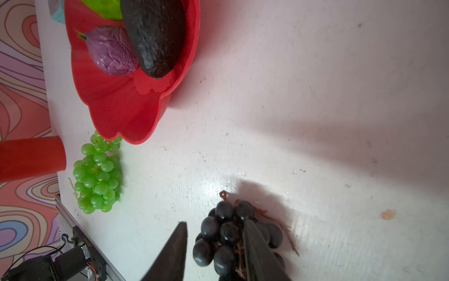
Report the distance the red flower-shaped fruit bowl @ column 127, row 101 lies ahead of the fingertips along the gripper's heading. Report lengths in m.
Estimated 0.176 m.

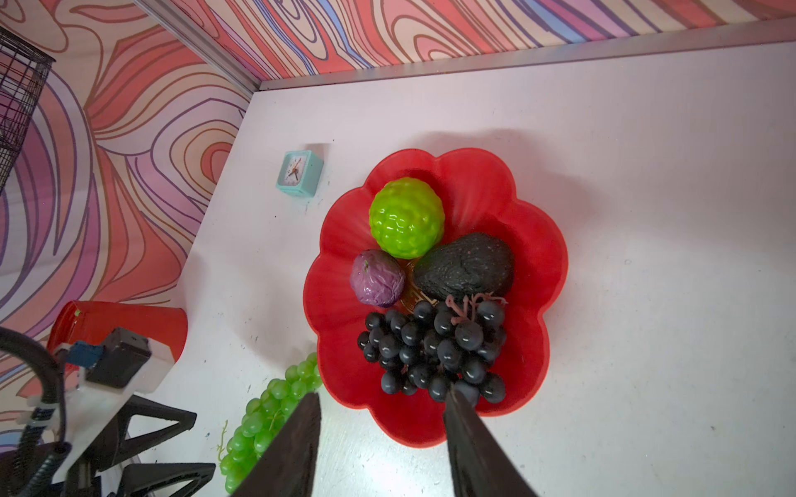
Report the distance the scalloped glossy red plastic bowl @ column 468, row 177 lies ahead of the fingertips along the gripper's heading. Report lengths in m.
Estimated 0.212 m.

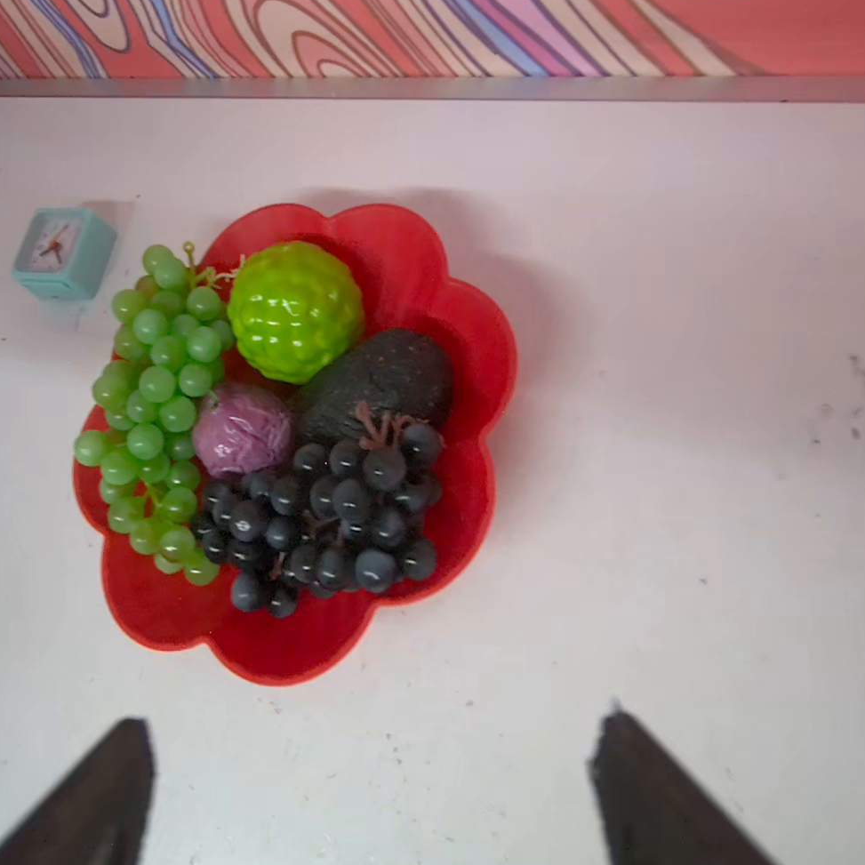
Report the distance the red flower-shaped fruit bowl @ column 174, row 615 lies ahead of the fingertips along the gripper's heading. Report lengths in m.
Estimated 0.169 m.

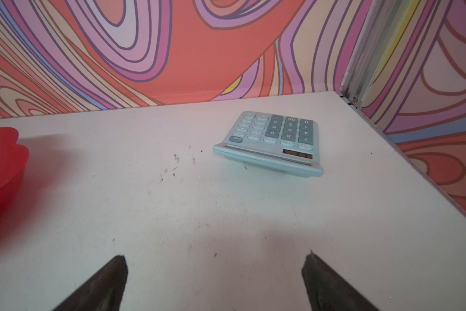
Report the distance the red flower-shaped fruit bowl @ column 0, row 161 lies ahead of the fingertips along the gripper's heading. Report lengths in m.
Estimated 0.150 m.

